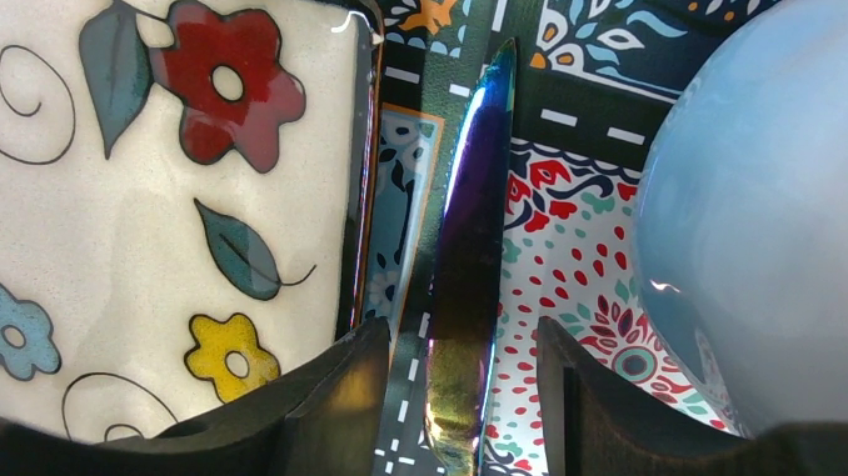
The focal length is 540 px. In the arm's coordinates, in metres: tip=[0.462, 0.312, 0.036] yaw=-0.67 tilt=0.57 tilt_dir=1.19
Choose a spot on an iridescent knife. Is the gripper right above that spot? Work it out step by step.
Iridescent knife: at (459, 359)
Going straight down, the gripper lands at: (462, 327)
Gap right in the picture ≈ -0.001 m
Gap up in the picture ≈ -0.010 m
Picture right, in the arm's axes = (cos(yaw), sin(yaw)) = (cos(-0.67), sin(-0.67)) = (0.784, -0.621)
Picture up, in the arm's axes = (-sin(yaw), cos(yaw)) = (0.621, 0.784)
Move = gap right · picture right + gap up · picture up = -0.001 · (0.784, -0.621) + (-0.010) · (0.621, 0.784) = (-0.007, -0.007) m
Target = tip + move = (0.462, 0.312) + (-0.007, -0.007) = (0.455, 0.305) m
Length of the move = √((-0.007)² + (-0.007)²) = 0.010 m
Lined up (within 0.02 m)? 0.010 < 0.02, so yes
